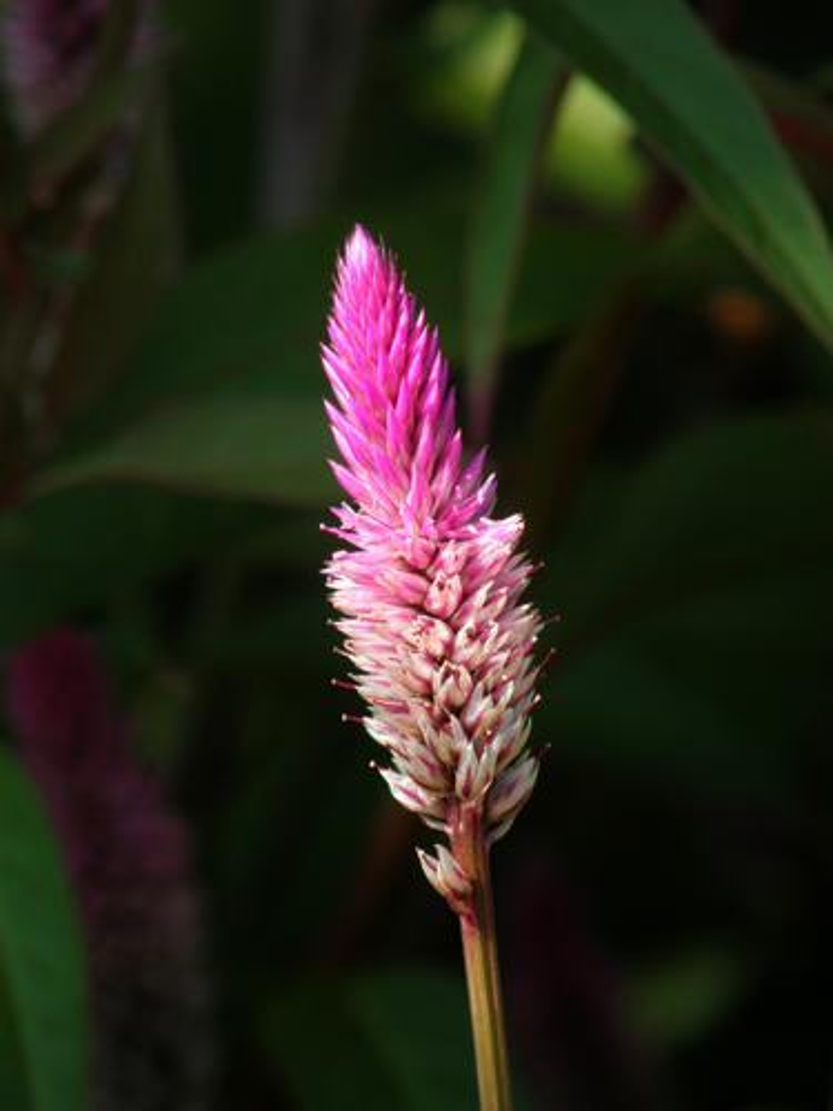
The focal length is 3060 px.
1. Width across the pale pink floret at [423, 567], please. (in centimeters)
Approximately 2 centimetres.
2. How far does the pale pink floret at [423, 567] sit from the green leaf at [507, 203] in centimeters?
approx 14 centimetres
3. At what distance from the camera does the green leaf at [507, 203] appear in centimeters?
Approximately 45 centimetres.
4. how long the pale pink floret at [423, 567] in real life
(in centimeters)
Estimated 7 centimetres.
